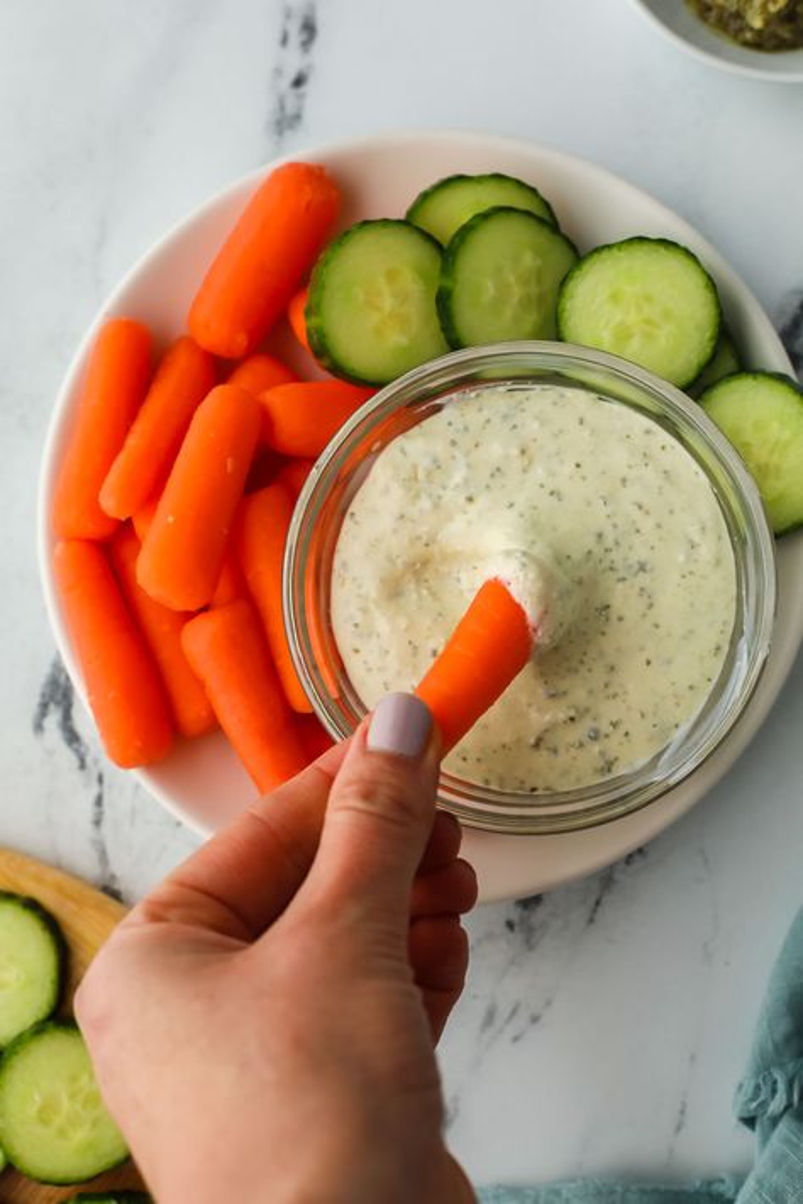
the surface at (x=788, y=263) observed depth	62.2 cm
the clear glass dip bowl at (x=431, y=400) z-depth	58.2 cm
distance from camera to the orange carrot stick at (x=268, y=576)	60.4 cm
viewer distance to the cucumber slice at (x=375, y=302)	59.0 cm
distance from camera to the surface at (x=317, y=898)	45.7 cm
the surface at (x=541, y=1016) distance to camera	63.2 cm
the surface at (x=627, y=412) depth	55.8 cm
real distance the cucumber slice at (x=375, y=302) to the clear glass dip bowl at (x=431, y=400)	3.2 cm
